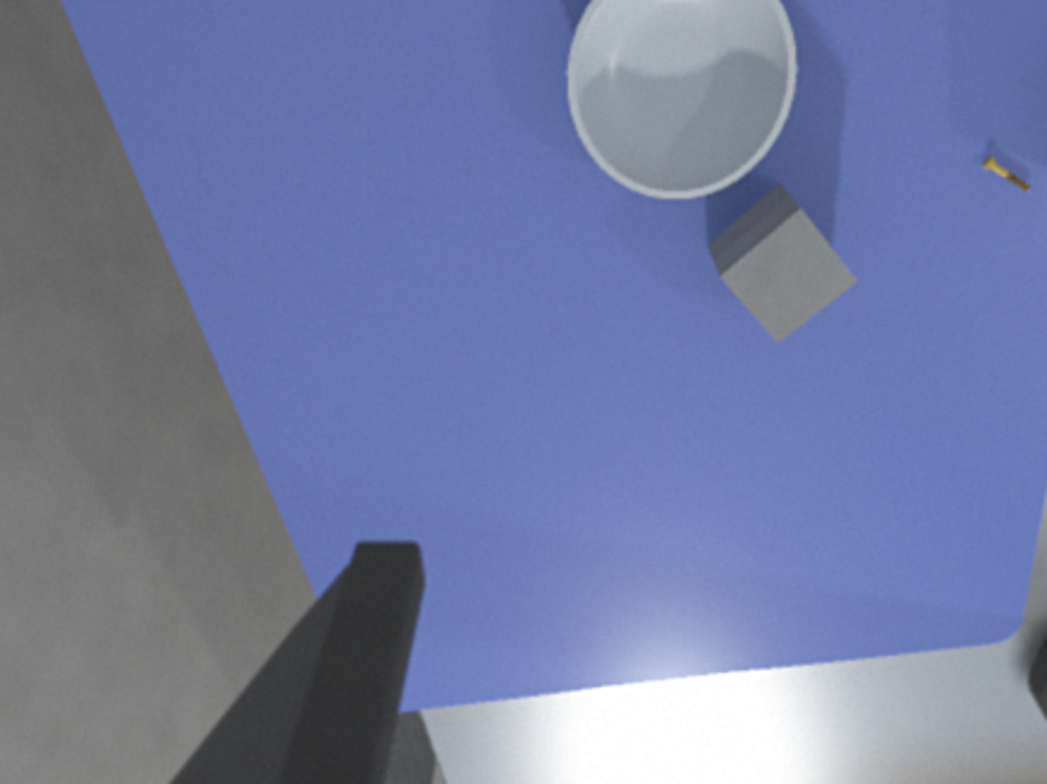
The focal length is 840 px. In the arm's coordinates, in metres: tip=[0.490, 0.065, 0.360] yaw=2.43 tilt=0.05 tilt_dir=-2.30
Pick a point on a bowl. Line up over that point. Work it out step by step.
Bowl: pixel (683, 73)
Going straight down, the gripper lands at: (658, 118)
Error right in the picture ~ 0.009 m
Error up in the picture ~ 0.017 m
Picture right, in the arm's axes = (cos(yaw), sin(yaw)) = (cos(2.43), sin(2.43)) = (-0.757, 0.653)
Picture up, in the arm's axes = (-sin(yaw), cos(yaw)) = (-0.653, -0.757)
Move = error right * picture right + error up * picture up = 0.009 * (-0.757, 0.653) + 0.017 * (-0.653, -0.757) = (-0.018, -0.007) m
Goal = tip + move = (0.490, 0.065) + (-0.018, -0.007) = (0.472, 0.058) m
Distance to move = sqrt((-0.018)**2 + (-0.007)**2) = 0.019 m
Already lined up (within 0.02 m)? 0.019 < 0.02, so yes
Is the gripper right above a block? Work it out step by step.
Block: pixel (779, 264)
Going straight down, the gripper lands at: (658, 118)
Error right in the picture ~ 0.050 m
Error up in the picture ~ -0.051 m
Picture right, in the arm's axes = (cos(yaw), sin(yaw)) = (cos(2.43), sin(2.43)) = (-0.757, 0.653)
Picture up, in the arm's axes = (-sin(yaw), cos(yaw)) = (-0.653, -0.757)
Move = error right * picture right + error up * picture up = 0.050 * (-0.757, 0.653) + (-0.051) * (-0.653, -0.757) = (-0.005, 0.071) m
Goal = tip + move = (0.490, 0.065) + (-0.005, 0.071) = (0.485, 0.136) m
Distance to move = sqrt((-0.005)**2 + 0.071**2) = 0.071 m
Lined up (within 0.02 m)? 0.071 >= 0.02, so no
